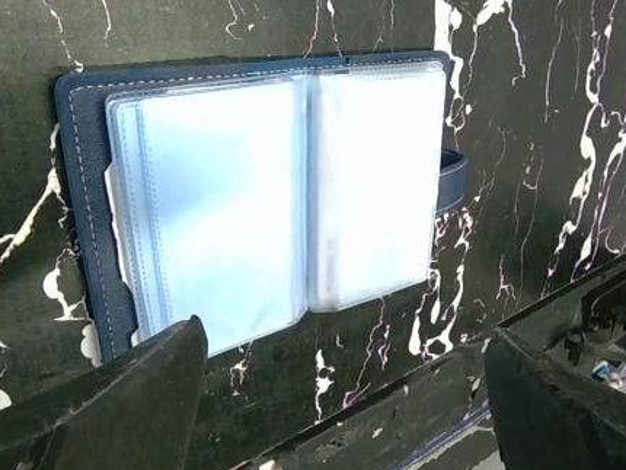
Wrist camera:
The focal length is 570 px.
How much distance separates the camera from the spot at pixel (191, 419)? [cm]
13.8 cm

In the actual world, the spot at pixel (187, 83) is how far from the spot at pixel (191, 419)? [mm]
98 mm

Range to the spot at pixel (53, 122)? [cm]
16.3 cm

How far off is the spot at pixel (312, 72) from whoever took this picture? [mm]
202 mm

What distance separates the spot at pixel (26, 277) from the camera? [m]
0.173 m

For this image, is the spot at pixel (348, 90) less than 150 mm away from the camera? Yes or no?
No

